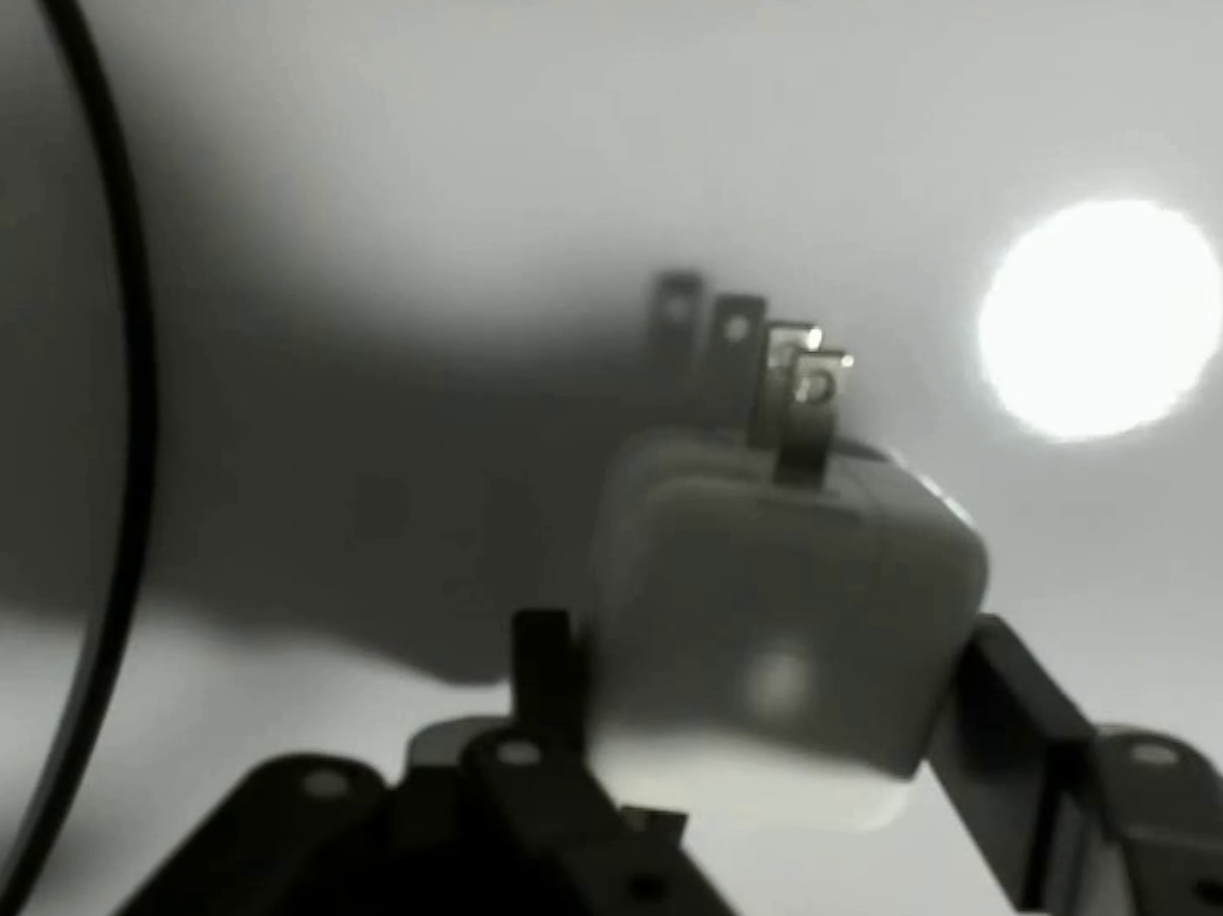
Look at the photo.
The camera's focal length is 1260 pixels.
[request] how wide is the white plug block, more than 18 mm? Yes or no?
[reply] yes
[request] Find the distance between the white plug block and the camera. [mm] Tell me briefly.
[reply] Estimated at 143 mm.
